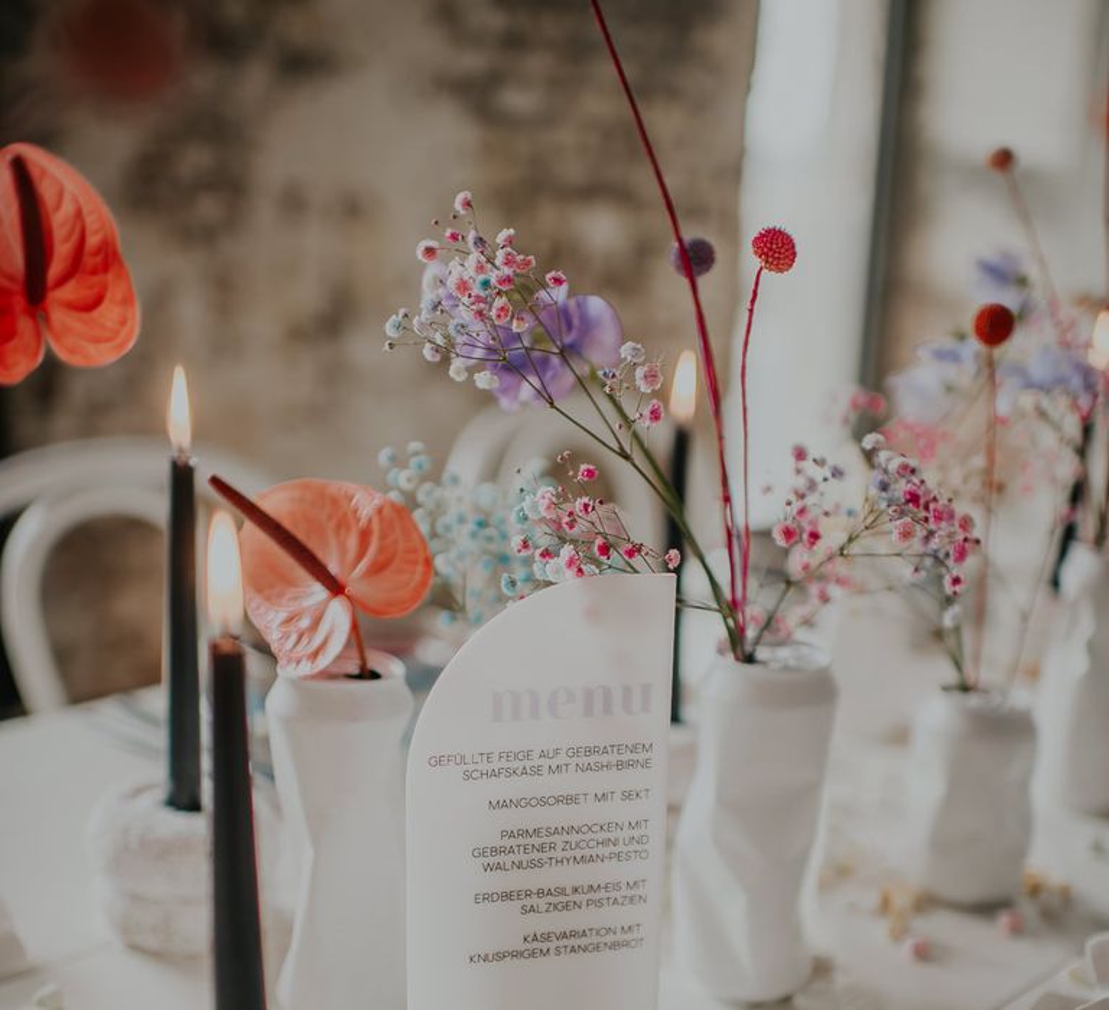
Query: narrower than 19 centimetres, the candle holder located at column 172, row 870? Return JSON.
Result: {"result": true}
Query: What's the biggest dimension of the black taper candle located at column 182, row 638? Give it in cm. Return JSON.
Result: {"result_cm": 18.7}
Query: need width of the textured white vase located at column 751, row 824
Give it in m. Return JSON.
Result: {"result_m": 0.067}
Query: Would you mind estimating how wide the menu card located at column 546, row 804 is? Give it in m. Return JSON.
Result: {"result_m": 0.114}
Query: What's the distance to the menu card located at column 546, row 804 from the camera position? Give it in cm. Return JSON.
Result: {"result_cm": 81.3}
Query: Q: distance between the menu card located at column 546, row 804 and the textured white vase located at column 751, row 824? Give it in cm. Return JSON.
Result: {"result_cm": 14.4}
